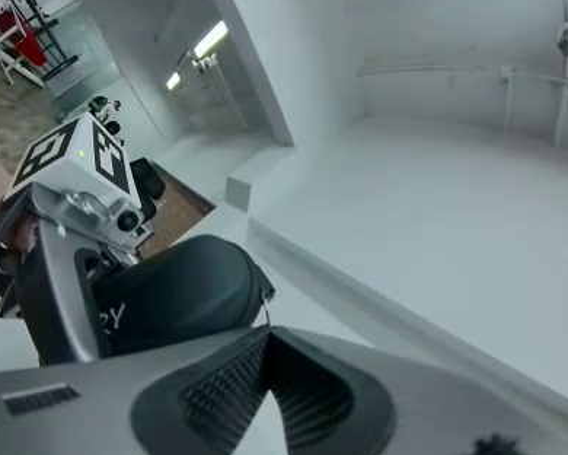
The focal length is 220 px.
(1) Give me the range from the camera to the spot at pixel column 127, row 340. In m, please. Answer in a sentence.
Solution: The distance between the lens and the spot at pixel column 127, row 340 is 0.080 meters.
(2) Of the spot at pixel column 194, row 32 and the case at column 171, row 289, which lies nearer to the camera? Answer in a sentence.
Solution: Looking at the spot at pixel column 194, row 32 and the case at column 171, row 289, the camera sits closer to the case at column 171, row 289.
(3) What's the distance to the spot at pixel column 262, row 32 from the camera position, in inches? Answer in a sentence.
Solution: The range from the camera to the spot at pixel column 262, row 32 is 45.8 inches.
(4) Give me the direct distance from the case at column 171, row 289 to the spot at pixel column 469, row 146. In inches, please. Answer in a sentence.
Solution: In the real scene, the case at column 171, row 289 and the spot at pixel column 469, row 146 are separated by 70.9 inches, point to point.
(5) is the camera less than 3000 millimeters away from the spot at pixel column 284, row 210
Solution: Yes.
